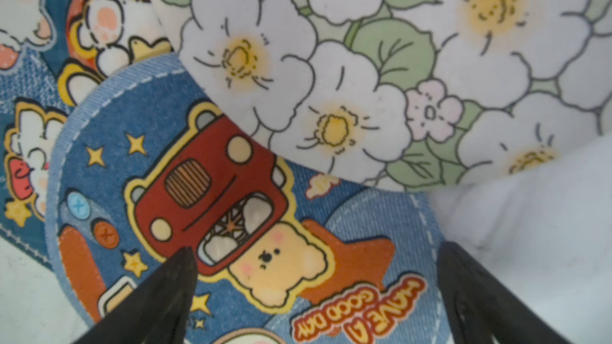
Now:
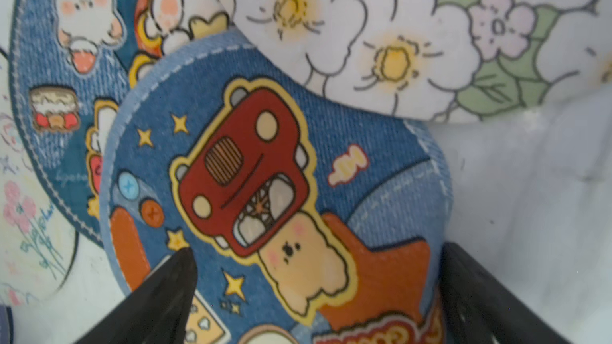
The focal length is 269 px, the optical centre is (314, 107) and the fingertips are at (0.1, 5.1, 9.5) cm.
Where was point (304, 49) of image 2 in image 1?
[252, 102]
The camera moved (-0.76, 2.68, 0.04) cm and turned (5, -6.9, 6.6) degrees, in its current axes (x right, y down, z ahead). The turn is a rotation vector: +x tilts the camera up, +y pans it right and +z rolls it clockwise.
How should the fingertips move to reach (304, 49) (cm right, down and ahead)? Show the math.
In image 1: (252, 102)
Lens distortion: small
Without the rotation = (252, 102) rotated by (-5, 6.9, -6.6) degrees = (286, 131)
Disparity in y = 131 − 49 = 82 px
Pixels from centre = 131 − 107 = 24 px
Depth = (focal length × move down − pixels from centre × move ahead) / disparity = (269 × 2.68 − 24 × 0.04) / 82 = (720.92 − 0.96) / 82 = 719.96 / 82 = 8.8 cm
Right of the camera = (x − centre x) × depth / focal length = (304 − 314) × 8.8 / 269 = -0.3 cm
Down from the camera = (y − centre y) × depth / focal length = (49 − 107) × 8.8 / 269 = -1.9 cm
Offset = (right, down, depth) − fingertips = (-0.3, -1.9, 8.8) − (0.1, 5.1, 9.5) = (-0.4, -7.0, -0.7) cm
Between the fingers? no
